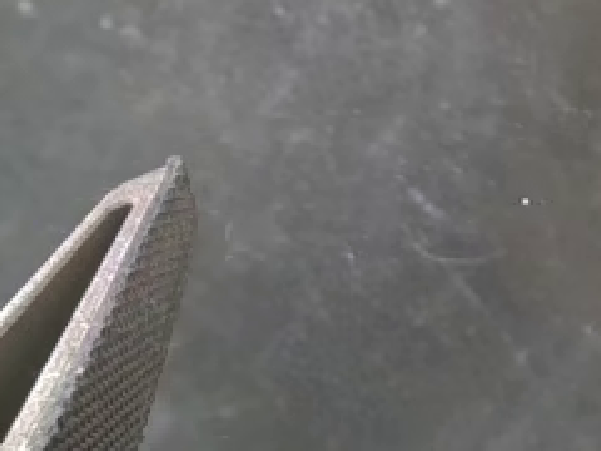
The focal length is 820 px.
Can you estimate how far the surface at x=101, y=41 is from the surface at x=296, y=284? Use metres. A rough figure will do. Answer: 0.13
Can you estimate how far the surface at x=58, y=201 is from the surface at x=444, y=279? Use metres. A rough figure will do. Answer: 0.16
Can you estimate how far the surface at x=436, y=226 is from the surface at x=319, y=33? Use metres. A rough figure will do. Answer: 0.08
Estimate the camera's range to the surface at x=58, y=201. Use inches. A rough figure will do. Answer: 13
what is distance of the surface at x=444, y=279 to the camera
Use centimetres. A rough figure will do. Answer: 27
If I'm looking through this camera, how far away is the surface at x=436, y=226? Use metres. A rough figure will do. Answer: 0.28
